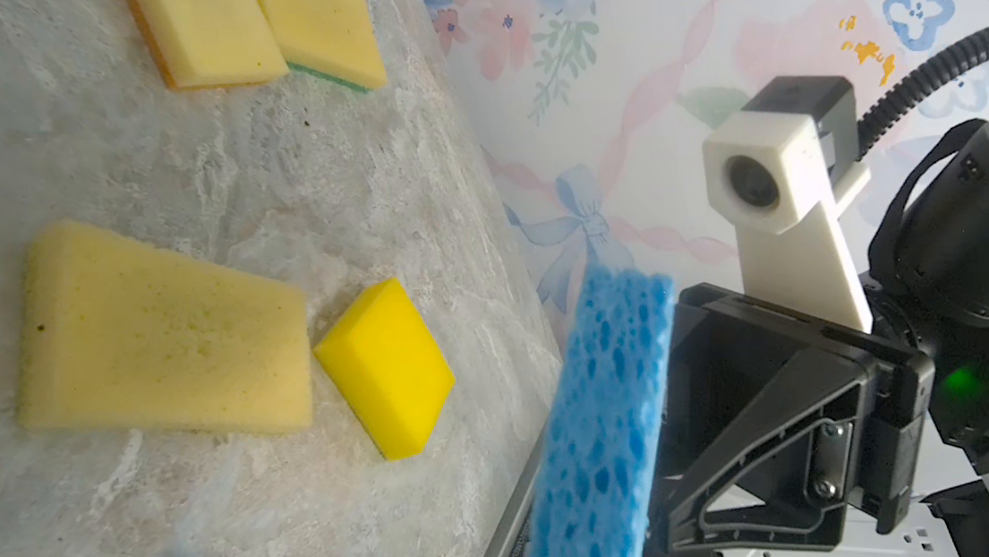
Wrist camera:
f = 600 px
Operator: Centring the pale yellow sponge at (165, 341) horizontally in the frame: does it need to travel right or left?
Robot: right
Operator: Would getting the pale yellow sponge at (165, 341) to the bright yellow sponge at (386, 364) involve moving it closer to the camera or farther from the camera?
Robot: farther
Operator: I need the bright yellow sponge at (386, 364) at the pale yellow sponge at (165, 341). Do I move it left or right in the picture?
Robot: left
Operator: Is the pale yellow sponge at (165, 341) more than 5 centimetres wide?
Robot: yes
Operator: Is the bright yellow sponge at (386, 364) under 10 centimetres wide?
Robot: yes
